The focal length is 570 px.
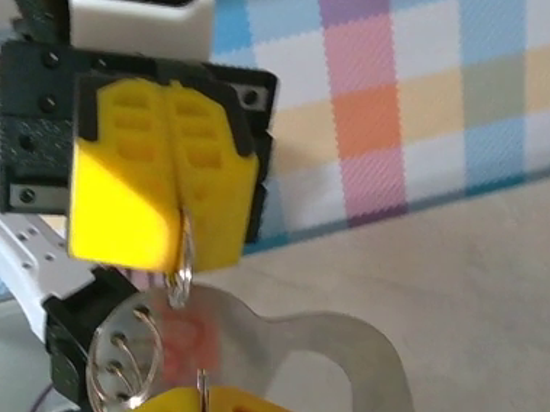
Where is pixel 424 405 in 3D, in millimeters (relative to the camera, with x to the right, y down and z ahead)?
(118, 160, 476)

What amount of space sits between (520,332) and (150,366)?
18.86 inches

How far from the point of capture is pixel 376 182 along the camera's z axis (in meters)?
0.81

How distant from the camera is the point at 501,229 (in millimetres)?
707

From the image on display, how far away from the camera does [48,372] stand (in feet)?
1.90

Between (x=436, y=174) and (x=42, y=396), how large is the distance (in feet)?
1.92

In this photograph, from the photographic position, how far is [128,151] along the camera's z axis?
0.484 ft

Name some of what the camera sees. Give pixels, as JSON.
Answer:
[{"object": "silvery keyring", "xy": [182, 277]}]

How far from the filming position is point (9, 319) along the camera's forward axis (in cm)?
68.2

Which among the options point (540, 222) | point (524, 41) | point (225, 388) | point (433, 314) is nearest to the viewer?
point (225, 388)

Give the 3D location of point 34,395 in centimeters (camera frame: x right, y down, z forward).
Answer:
(-24.3, 19.2, 54.8)

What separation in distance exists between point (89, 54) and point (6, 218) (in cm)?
30.6

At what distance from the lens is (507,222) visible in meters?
0.72

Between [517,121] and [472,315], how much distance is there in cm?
36.8

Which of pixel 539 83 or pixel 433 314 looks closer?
pixel 433 314

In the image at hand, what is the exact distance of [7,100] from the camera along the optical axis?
18.0cm

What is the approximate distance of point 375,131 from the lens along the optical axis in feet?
2.56

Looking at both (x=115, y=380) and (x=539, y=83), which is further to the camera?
(x=539, y=83)
